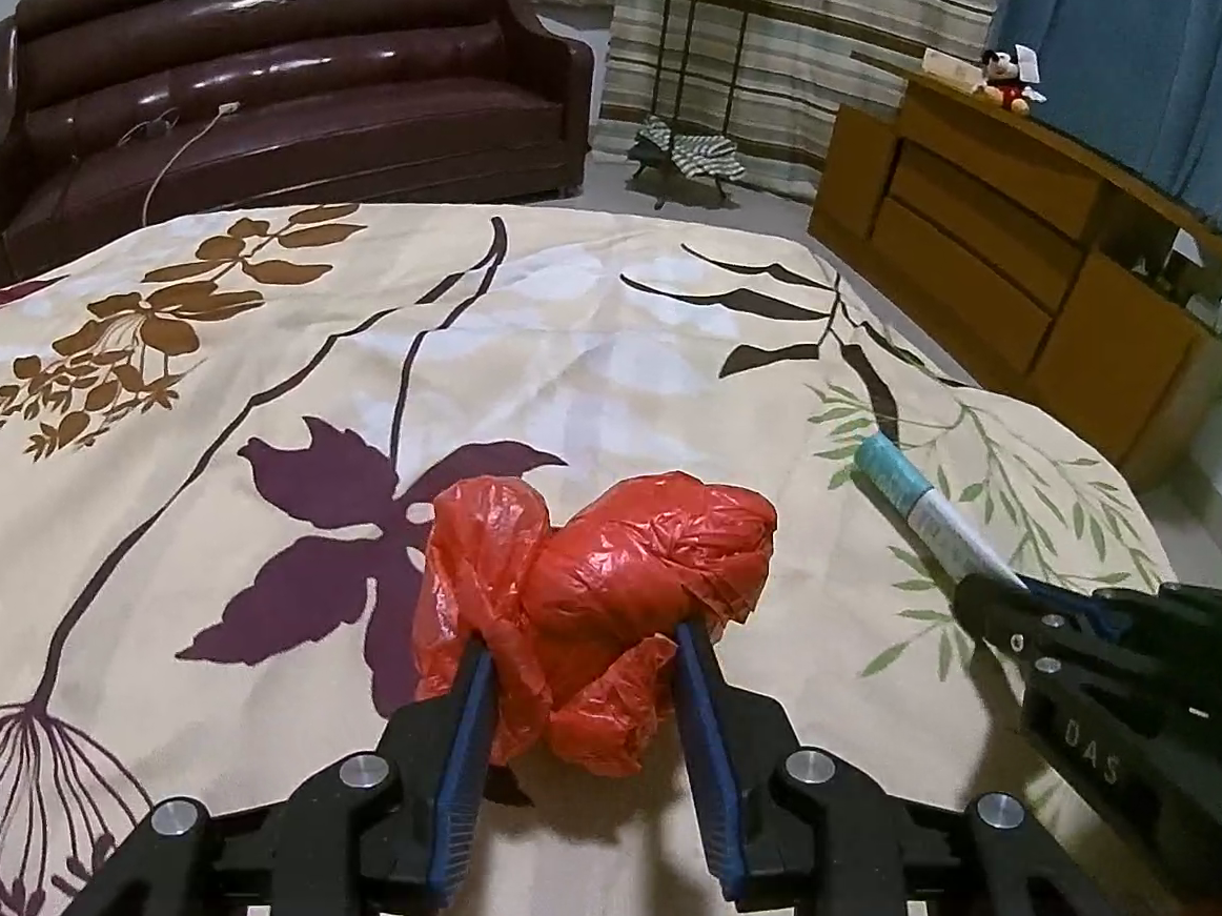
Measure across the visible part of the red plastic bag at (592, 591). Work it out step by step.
Real size ≈ 5.2 cm
Opposite edges: (573, 762), (604, 494)
Size in the image = √((604 − 573)² + (762 − 494)²) = 270 px
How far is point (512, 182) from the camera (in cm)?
181.4
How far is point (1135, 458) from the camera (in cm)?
102.9
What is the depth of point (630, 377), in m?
0.245
